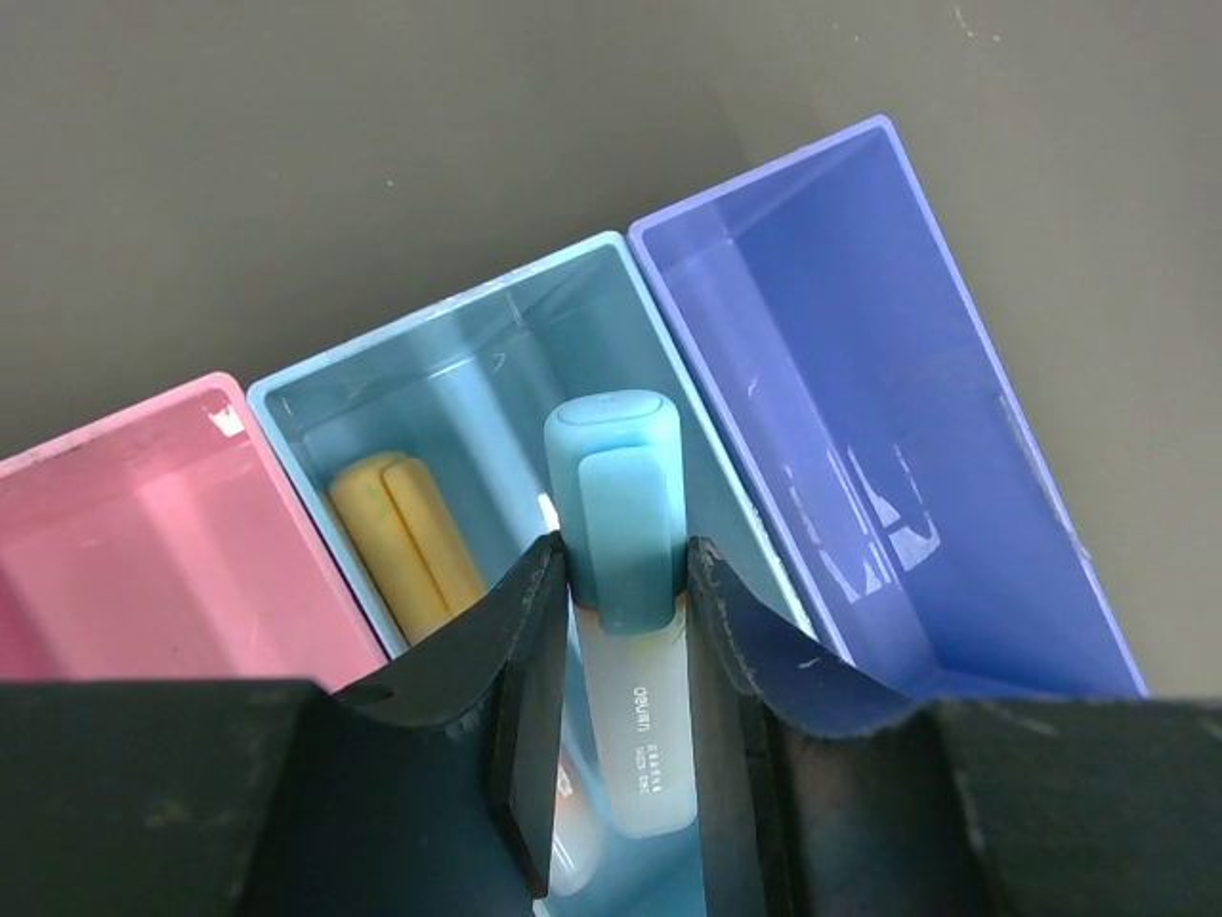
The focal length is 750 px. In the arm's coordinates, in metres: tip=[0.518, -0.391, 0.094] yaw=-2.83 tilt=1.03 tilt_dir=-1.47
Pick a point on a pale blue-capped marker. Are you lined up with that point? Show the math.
Pale blue-capped marker: pixel (615, 459)
Spot straight below the gripper: (625, 555)
Gap right in the image ~ -0.011 m
Gap up in the image ~ 0.016 m
Image right, in the arm's axes = (cos(yaw), sin(yaw)) = (cos(-2.83), sin(-2.83)) = (-0.952, -0.307)
Image up, in the arm's axes = (-sin(yaw), cos(yaw)) = (0.307, -0.952)
Move = gap right * image right + gap up * image up = -0.011 * (-0.952, -0.307) + 0.016 * (0.307, -0.952) = (0.015, -0.012) m
New position = tip + move = (0.518, -0.391) + (0.015, -0.012) = (0.533, -0.403) m
Distance to move = sqrt(0.015**2 + (-0.012)**2) = 0.019 m
Lined up (within 0.02 m)? 0.019 < 0.02, so yes
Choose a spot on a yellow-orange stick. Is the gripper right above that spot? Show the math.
Yellow-orange stick: pixel (405, 547)
Spot straight below the gripper: (625, 555)
Gap right in the image ~ -0.041 m
Gap up in the image ~ 0.002 m
Image right, in the arm's axes = (cos(yaw), sin(yaw)) = (cos(-2.83), sin(-2.83)) = (-0.952, -0.307)
Image up, in the arm's axes = (-sin(yaw), cos(yaw)) = (0.307, -0.952)
Move = gap right * image right + gap up * image up = -0.041 * (-0.952, -0.307) + 0.002 * (0.307, -0.952) = (0.040, 0.011) m
New position = tip + move = (0.518, -0.391) + (0.040, 0.011) = (0.558, -0.380) m
Distance to move = sqrt(0.040**2 + 0.011**2) = 0.041 m
Lined up (within 0.02 m)? 0.041 >= 0.02, so no
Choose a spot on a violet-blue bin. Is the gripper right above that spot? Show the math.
Violet-blue bin: pixel (858, 442)
Spot straight below the gripper: (625, 555)
Gap right in the image ~ 0.091 m
Gap up in the image ~ 0.035 m
Image right, in the arm's axes = (cos(yaw), sin(yaw)) = (cos(-2.83), sin(-2.83)) = (-0.952, -0.307)
Image up, in the arm's axes = (-sin(yaw), cos(yaw)) = (0.307, -0.952)
Move = gap right * image right + gap up * image up = 0.091 * (-0.952, -0.307) + 0.035 * (0.307, -0.952) = (-0.076, -0.061) m
New position = tip + move = (0.518, -0.391) + (-0.076, -0.061) = (0.442, -0.452) m
Distance to move = sqrt((-0.076)**2 + (-0.061)**2) = 0.097 m
Lined up (within 0.02 m)? 0.097 >= 0.02, so no
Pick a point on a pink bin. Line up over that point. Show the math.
Pink bin: pixel (115, 554)
Spot straight below the gripper: (625, 555)
Gap right in the image ~ -0.106 m
Gap up in the image ~ 0.000 m
Image right, in the arm's axes = (cos(yaw), sin(yaw)) = (cos(-2.83), sin(-2.83)) = (-0.952, -0.307)
Image up, in the arm's axes = (-sin(yaw), cos(yaw)) = (0.307, -0.952)
Move = gap right * image right + gap up * image up = -0.106 * (-0.952, -0.307) + 0.000 * (0.307, -0.952) = (0.101, 0.033) m
New position = tip + move = (0.518, -0.391) + (0.101, 0.033) = (0.619, -0.358) m
Distance to move = sqrt(0.101**2 + 0.033**2) = 0.106 m
Lined up to begin with (within 0.02 m)? 0.106 >= 0.02, so no
